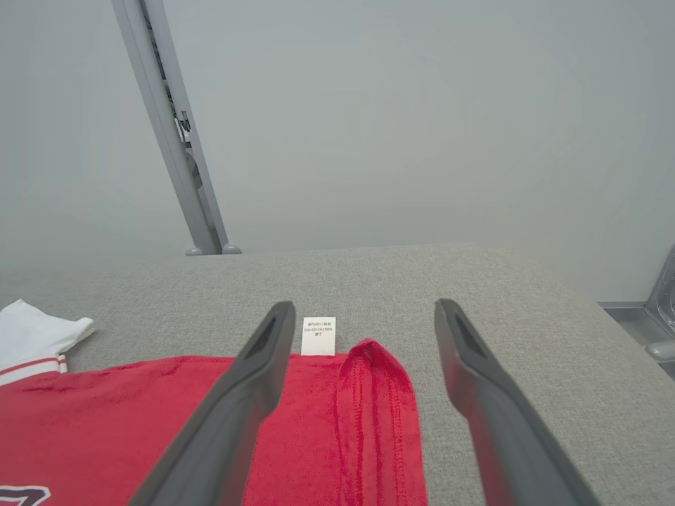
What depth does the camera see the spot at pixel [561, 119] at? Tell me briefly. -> Roughly 58.2 cm from the viewpoint.
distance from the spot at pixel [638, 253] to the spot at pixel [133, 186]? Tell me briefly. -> Estimated: 103.3 cm.
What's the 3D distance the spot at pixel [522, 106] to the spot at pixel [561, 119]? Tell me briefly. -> 7.4 cm
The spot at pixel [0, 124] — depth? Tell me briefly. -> I'd estimate 65.1 cm.
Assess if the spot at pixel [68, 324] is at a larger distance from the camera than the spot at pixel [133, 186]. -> No.
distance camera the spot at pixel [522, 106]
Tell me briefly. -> Around 58.1 cm.
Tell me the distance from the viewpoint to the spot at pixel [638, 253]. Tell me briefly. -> About 68.3 cm.
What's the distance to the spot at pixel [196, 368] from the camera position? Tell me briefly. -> It's about 24.9 cm away.
